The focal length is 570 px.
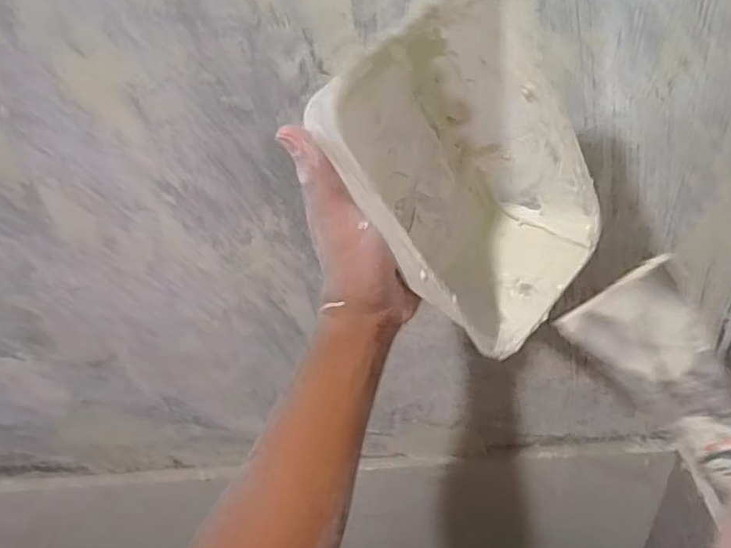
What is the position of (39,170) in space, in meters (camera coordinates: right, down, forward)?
(-0.254, -0.080, 0.467)

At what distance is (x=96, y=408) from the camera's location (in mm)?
690

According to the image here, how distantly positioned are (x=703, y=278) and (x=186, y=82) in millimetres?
470

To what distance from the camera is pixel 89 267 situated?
0.53 m

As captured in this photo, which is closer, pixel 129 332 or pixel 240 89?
pixel 240 89

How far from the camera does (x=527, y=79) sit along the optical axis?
0.944 feet

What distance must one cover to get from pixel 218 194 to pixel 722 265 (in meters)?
0.45

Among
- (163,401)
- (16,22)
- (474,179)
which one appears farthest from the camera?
(163,401)

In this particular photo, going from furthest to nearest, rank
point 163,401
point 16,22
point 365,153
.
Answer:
point 163,401, point 16,22, point 365,153

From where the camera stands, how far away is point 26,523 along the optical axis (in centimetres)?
106.8

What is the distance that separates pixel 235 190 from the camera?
0.47 meters

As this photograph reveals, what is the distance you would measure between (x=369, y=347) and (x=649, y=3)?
0.29 m

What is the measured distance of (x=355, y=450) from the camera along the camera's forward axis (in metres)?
0.36

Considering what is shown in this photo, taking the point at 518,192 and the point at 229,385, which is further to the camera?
the point at 229,385

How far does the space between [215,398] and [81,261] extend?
21.7 cm

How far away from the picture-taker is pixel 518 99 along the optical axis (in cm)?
29.9

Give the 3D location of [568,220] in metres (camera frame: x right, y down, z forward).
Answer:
(0.126, -0.032, 0.342)

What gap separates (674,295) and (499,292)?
0.10m

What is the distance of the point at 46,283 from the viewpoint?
0.55 metres

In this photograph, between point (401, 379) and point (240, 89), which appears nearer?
point (240, 89)

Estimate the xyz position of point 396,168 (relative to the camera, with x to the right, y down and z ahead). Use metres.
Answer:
(0.019, -0.060, 0.332)

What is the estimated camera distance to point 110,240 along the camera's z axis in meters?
0.51

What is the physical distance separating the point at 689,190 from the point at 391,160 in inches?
10.76
